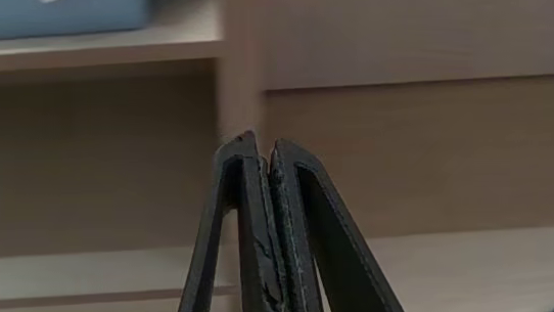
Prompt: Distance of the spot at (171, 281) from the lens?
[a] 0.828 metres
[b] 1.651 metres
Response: a

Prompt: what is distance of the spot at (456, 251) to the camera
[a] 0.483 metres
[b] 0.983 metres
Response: b

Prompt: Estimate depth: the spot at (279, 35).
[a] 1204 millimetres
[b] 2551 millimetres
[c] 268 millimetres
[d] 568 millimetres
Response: a

